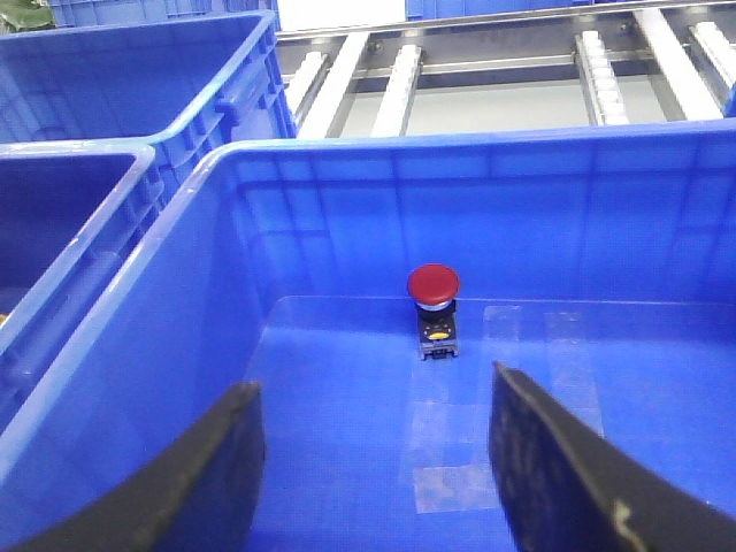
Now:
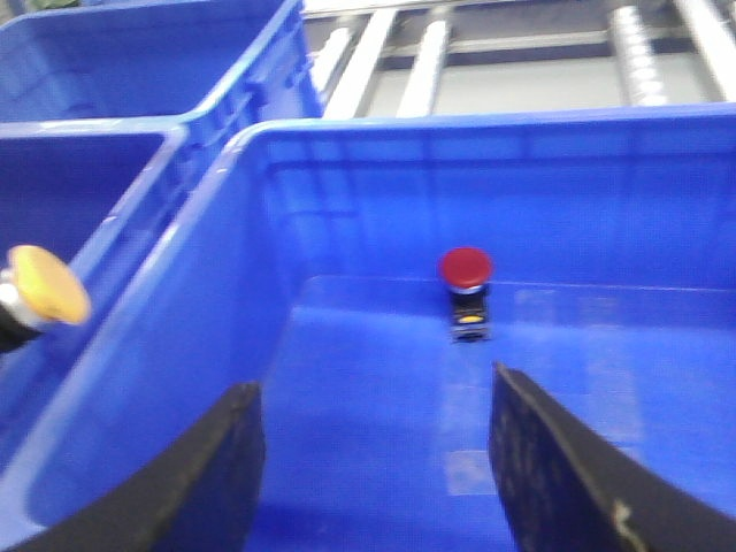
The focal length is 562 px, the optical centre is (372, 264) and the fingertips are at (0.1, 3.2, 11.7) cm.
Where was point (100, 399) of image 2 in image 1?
[60, 424]
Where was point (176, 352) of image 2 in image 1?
[142, 373]
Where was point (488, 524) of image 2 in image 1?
[451, 541]
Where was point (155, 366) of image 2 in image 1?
[120, 389]
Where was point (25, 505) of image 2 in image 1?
out of view
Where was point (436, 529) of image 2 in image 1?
[407, 547]
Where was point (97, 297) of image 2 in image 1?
[59, 319]
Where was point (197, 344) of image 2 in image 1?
[163, 365]
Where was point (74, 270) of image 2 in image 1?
[36, 292]
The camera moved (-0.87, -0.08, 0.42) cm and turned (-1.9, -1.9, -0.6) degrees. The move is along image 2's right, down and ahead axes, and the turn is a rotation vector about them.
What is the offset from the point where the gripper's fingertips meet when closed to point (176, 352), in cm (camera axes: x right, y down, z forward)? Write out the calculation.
Same point in image 1: (142, 373)
Lens distortion: small
Without the rotation = (142, 373) rotated by (1.9, 1.9, 0.6) degrees = (164, 350)
Disparity in x = 164 - 176 = -12 px
Pixels from centre = 164 - 372 = -208 px
Depth = (focal length * move right - pixels from centre * move ahead) / disparity = (562 * (-0.87) - (-208) * 0.42) / (-12) = (-488.94 - (-87.36)) / (-12) = -401.58 / (-12) = 33.5 cm
Right of the camera = (x - centre x) * depth / focal length = (176 - 372) * 33.5 / 562 = -11.7 cm
Down from the camera = (y - centre y) * depth / focal length = (352 - 264) * 33.5 / 562 = 5.2 cm
Offset = (right, down, depth) - fingertips = (-11.7, 5.2, 33.5) - (0.1, 3.2, 11.7) = (-11.8, 2.0, 21.8) cm
Between the fingers? no
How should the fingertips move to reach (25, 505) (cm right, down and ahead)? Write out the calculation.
Same point in image 1: out of view, so can't triangulate
Depth ~ 23.4 cm
Right of the camera ~ -14.3 cm
Down from the camera ~ 9.9 cm
Offset = (right, down, depth) - fingertips = (-14.3, 9.9, 23.4) - (0.1, 3.2, 11.7) = (-14.4, 6.7, 11.7) cm
Between the fingers? no
